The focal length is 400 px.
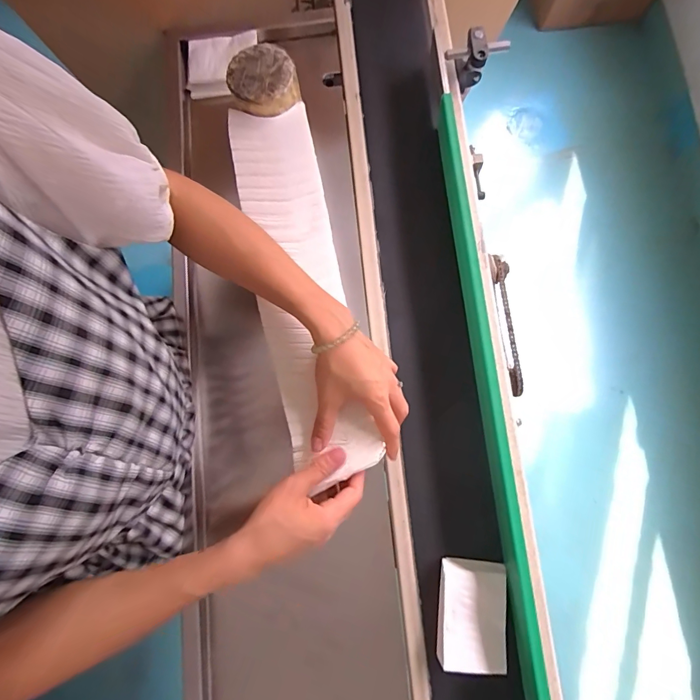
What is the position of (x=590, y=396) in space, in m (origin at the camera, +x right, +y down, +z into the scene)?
(1.101, 0.214, 1.795)

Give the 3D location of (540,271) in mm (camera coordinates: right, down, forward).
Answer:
(880, -362, 1801)

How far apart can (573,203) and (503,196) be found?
0.968 feet

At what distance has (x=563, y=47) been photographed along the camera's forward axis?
1.582 metres

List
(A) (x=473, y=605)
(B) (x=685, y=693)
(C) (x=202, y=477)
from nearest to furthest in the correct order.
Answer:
1. (A) (x=473, y=605)
2. (C) (x=202, y=477)
3. (B) (x=685, y=693)

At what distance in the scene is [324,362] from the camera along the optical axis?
39.0 cm

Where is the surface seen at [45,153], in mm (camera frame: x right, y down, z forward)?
(-190, -123, 249)

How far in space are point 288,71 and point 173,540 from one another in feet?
1.815

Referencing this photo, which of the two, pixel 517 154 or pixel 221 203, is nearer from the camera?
pixel 221 203

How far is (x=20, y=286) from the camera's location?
0.229 metres

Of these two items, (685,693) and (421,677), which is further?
(685,693)

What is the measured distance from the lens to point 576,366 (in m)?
1.867

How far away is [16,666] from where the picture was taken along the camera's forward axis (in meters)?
0.302

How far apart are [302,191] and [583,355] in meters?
1.823

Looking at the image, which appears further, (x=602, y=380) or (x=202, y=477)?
(x=602, y=380)

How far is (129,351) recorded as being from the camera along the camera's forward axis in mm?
302

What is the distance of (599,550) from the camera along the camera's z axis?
1.378 m

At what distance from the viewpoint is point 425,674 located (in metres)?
0.452

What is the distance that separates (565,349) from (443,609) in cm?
177.9

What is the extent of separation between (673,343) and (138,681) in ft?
7.405

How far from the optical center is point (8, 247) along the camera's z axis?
225 mm

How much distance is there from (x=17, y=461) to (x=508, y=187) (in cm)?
187.5

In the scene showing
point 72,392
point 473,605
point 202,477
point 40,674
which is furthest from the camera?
point 202,477
